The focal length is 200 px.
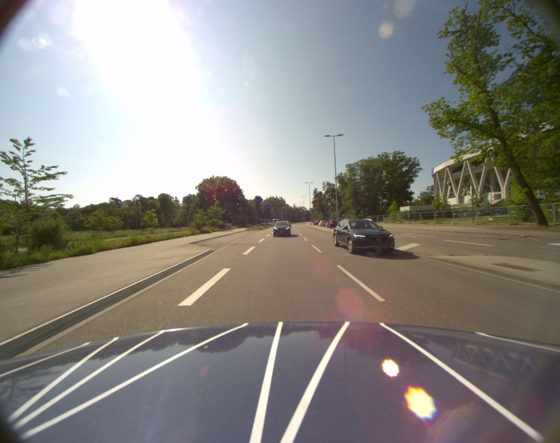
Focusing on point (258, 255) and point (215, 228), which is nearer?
point (258, 255)

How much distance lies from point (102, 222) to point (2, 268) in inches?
1347

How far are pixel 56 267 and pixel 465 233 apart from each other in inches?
1120

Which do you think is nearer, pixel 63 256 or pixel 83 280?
pixel 83 280

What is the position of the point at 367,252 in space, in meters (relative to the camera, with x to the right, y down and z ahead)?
(4.33, 1.46, 9.84)

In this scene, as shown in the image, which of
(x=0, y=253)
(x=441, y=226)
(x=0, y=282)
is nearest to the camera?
(x=0, y=282)

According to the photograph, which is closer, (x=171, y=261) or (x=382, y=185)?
(x=171, y=261)

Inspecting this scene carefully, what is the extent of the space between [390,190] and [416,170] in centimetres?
1004

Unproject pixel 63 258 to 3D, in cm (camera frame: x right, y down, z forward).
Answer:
(-1153, 186, 1042)

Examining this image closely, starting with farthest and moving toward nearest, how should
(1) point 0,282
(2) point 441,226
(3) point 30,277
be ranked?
(2) point 441,226 → (3) point 30,277 → (1) point 0,282

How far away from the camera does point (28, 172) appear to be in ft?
31.4

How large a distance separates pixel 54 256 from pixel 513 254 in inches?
858

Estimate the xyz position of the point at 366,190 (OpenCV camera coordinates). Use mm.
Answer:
(30115, -11600, 69738)

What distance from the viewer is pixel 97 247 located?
41.6 ft

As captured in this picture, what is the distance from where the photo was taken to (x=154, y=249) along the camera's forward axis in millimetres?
13667

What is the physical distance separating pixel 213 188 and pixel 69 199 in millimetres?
62099

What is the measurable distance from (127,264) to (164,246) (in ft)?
22.7

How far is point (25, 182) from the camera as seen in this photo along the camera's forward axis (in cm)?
979

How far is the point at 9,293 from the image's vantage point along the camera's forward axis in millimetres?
5014

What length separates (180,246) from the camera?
555 inches

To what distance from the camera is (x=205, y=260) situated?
902cm

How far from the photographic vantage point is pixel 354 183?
71.7 metres

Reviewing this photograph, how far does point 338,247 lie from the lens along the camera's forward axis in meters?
11.9
